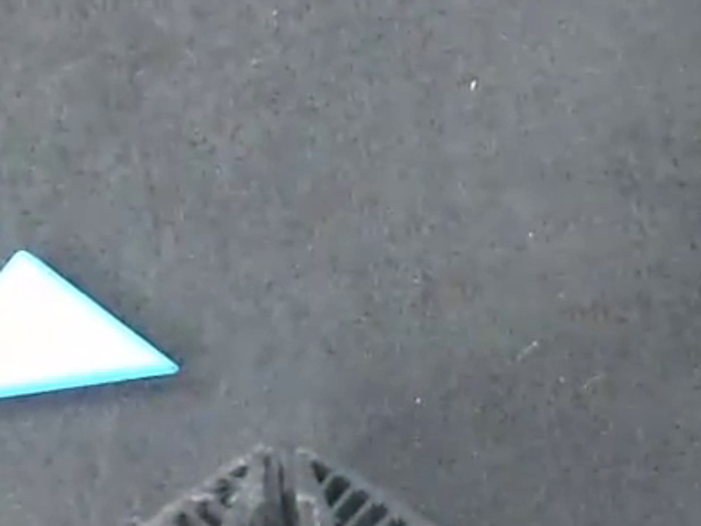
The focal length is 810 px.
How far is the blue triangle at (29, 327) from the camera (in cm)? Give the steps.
True size ~ 2.5 cm
Edge pixels: (19, 251), (39, 392)
Apparent size = sqrt((39 - 19)**2 + (392 - 251)**2) = 142 px
Depth = focal length * true size / apparent size = 810 * 2.5 / 142 = 14.3 cm
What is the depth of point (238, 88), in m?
0.156
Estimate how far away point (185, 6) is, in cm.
15.7
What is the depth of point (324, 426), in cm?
14.9
